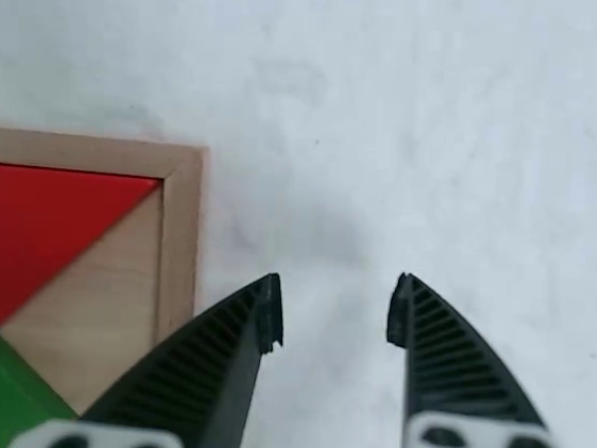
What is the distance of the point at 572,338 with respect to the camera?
14.4 centimetres

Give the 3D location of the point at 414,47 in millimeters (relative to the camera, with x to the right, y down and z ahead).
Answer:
(31, -47, 130)

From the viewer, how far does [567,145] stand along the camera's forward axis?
13.4 centimetres

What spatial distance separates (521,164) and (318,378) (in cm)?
8.7

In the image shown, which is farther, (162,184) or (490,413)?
(162,184)

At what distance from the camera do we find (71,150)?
13.2 cm

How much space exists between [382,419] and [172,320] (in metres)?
0.072

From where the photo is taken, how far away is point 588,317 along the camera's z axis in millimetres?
143

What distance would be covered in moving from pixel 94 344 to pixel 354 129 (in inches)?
4.01

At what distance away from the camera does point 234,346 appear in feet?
0.334

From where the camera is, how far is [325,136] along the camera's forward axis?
13.5 centimetres

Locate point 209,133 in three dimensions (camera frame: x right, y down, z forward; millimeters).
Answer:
(-25, -25, 136)

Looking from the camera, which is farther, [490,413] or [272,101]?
[272,101]

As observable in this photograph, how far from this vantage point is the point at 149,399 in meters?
0.087

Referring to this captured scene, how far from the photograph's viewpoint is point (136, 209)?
0.139 metres

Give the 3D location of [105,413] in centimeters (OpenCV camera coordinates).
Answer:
(-3.3, 3.2, 8.3)

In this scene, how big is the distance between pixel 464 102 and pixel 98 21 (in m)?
0.102

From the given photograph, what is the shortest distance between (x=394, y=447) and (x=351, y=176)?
0.286 ft

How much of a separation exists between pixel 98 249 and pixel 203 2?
0.076m

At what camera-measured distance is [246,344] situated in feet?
0.347
